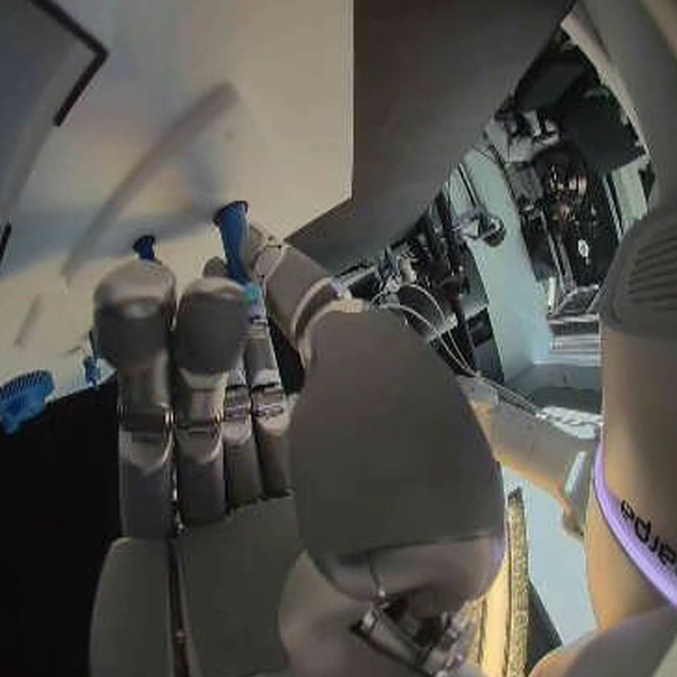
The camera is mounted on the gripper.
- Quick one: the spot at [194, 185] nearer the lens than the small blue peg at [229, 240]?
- yes
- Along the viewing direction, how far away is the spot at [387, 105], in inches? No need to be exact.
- 5 inches
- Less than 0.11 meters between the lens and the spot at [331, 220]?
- no
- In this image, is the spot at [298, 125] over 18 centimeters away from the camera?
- no
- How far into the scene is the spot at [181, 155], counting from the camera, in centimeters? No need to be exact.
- 8 centimeters
